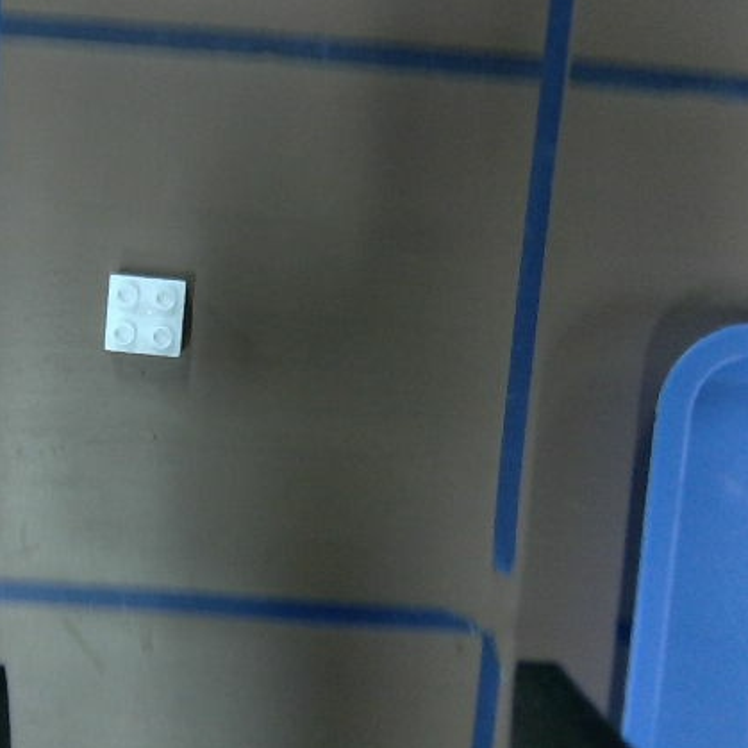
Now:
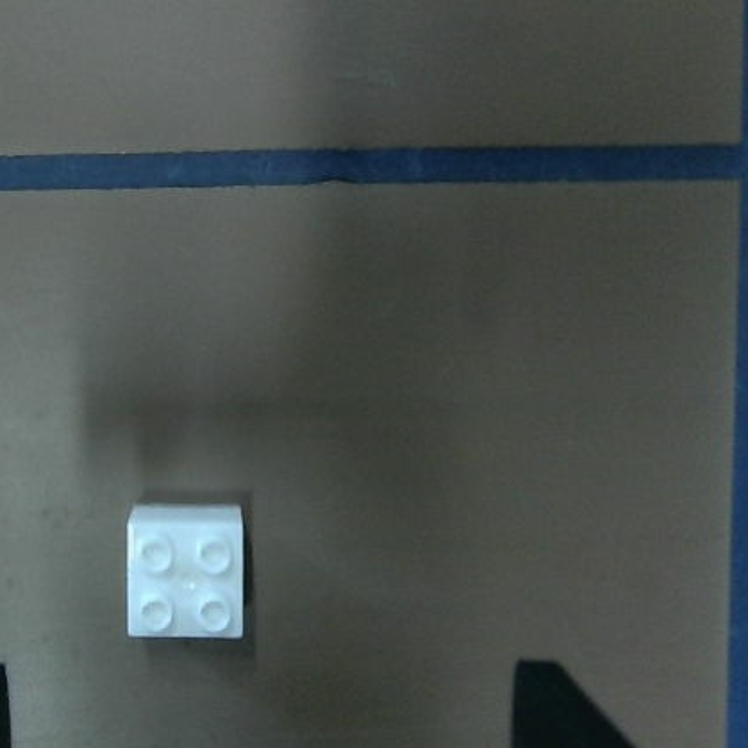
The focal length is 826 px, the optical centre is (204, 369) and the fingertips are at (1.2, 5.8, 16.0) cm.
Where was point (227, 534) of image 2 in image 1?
[175, 286]
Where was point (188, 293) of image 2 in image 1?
[162, 126]
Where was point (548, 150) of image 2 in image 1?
[414, 45]
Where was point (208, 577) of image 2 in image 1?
[160, 313]
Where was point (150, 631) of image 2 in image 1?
[119, 346]
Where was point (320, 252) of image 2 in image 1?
[253, 102]
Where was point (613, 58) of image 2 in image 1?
out of view
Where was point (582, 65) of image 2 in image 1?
out of view
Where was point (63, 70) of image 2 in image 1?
out of view
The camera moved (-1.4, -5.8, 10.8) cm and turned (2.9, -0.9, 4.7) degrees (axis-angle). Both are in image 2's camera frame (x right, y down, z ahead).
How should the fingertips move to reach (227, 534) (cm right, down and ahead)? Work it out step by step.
Match in image 1: (175, 286)
Lens distortion: small
Without the rotation = (175, 286) rotated by (-2.9, 0.9, -4.7) degrees = (183, 330)
Shift in y = 330 - 534 = -204 px
Pixels from centre = 330 - 369 = -39 px
Depth = (focal length × move down - pixels from centre × move ahead) / shift = (826 × (-5.8) - (-39) × 10.8) / (-204) = (-4790.8 - (-421.2)) / (-204) = -4369.6 / (-204) = 21.4 cm
Right of the camera = (x - centre x) × depth / focal length = (227 - 204) × 21.4 / 826 = 0.6 cm
Down from the camera = (y - centre y) × depth / focal length = (534 - 369) × 21.4 / 826 = 4.3 cm
From the fingertips = (right, down, depth) - fingertips = (0.6, 4.3, 21.4) - (1.2, 5.8, 16.0) = (-0.6, -1.5, 5.4) cm
Between the fingers? no
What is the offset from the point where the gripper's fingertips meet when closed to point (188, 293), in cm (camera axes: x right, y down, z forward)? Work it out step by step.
Match in image 1: (162, 126)
Lens distortion: small
Without the rotation = (162, 126) rotated by (-2.9, 0.9, -4.7) degrees = (158, 175)
Shift in y = 175 - 293 = -118 px
Pixels from centre = 175 - 369 = -194 px
Depth = (focal length × move down - pixels from centre × move ahead) / shift = (826 × (-5.8) - (-194) × 10.8) / (-118) = (-4790.8 - (-2095.2)) / (-118) = -2695.6 / (-118) = 22.8 cm
Right of the camera = (x - centre x) × depth / focal length = (188 - 204) × 22.8 / 826 = -0.4 cm
Down from the camera = (y - centre y) × depth / focal length = (293 - 369) × 22.8 / 826 = -2.1 cm
From the fingertips = (right, down, depth) - fingertips = (-0.4, -2.1, 22.8) - (1.2, 5.8, 16.0) = (-1.6, -7.9, 6.8) cm
Between the fingers? no
